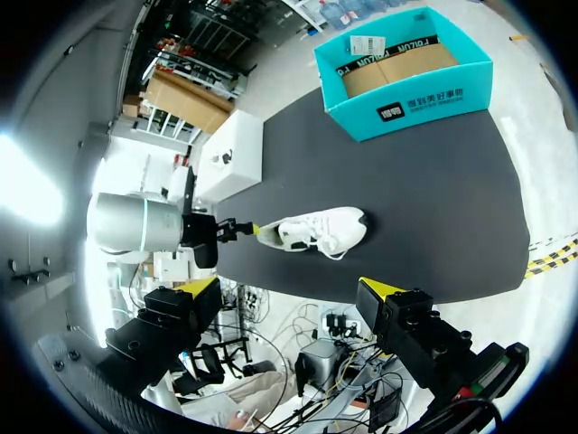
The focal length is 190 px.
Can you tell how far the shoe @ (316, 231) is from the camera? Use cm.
43.3
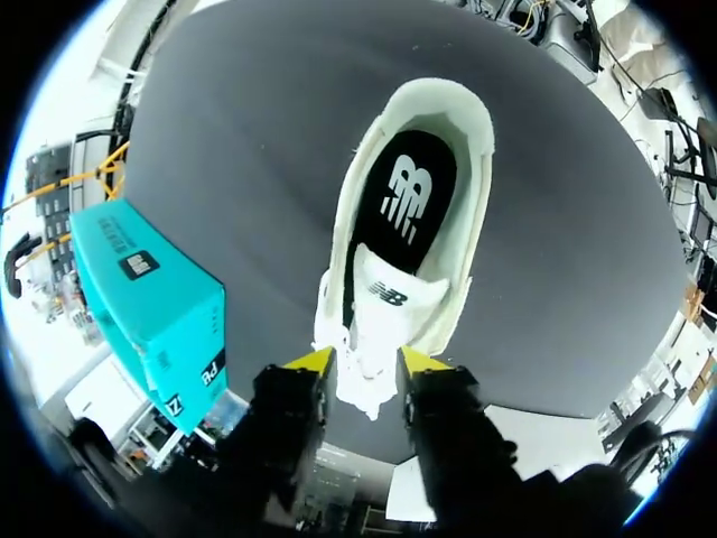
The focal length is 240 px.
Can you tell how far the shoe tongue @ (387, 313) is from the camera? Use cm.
12.4
